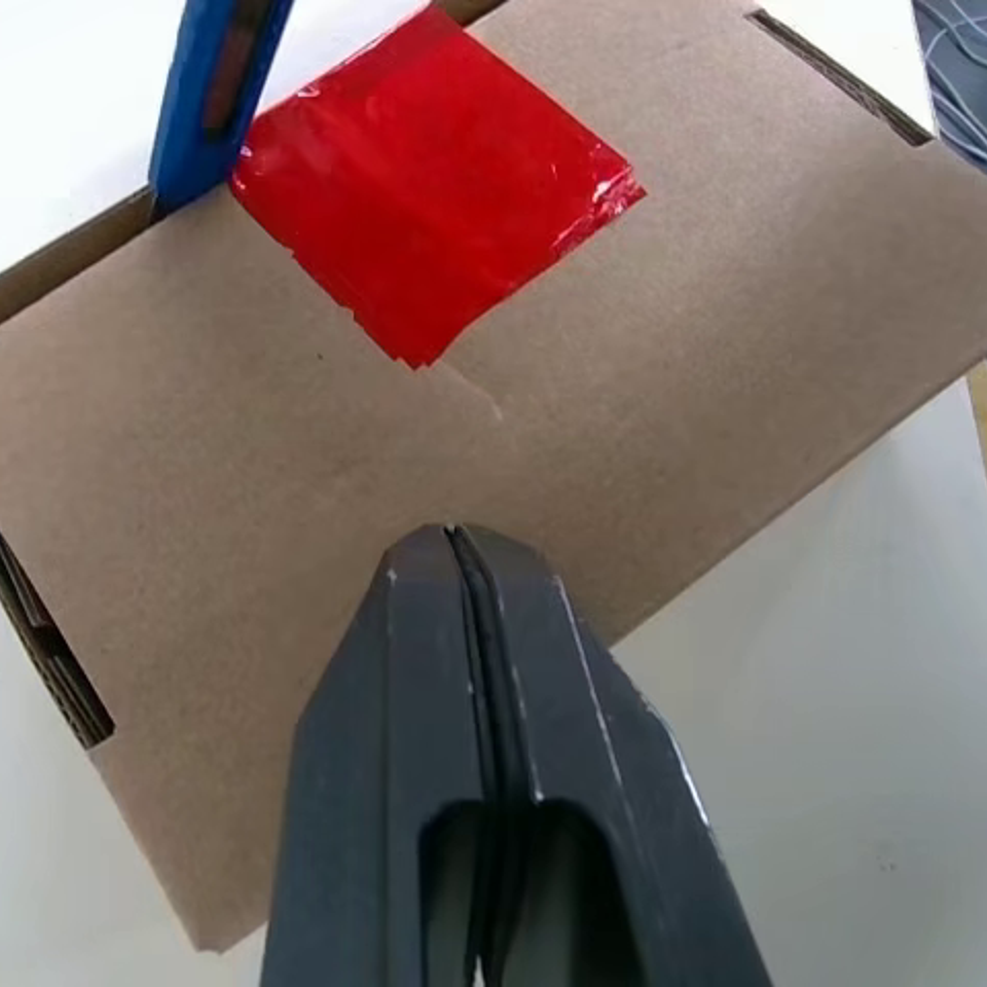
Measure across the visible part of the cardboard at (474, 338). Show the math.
Real size ≈ 14.4 cm
Opposite edges: (46, 673), (818, 71)
Apparent size = √((818 − 46)² + (673 − 71)²) = 979 px
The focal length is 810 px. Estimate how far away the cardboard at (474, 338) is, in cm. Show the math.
Distance from the camera = focal length × real size ÷ apparent size = 810 × 14.4 ÷ 979 = 11.9 cm
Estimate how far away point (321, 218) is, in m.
0.122
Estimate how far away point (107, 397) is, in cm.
11.5
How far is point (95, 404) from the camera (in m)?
0.115
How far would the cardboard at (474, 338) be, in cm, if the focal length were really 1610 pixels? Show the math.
Distance from the camera = focal length × real size ÷ apparent size = 1610 × 14.4 ÷ 979 = 23.7 cm
